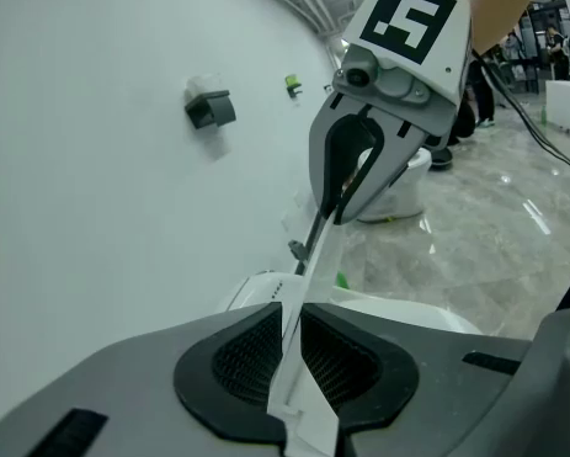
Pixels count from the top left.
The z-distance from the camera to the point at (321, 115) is 15.6 cm.
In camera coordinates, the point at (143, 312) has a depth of 43.0 cm.
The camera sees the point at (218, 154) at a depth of 71.3 cm.
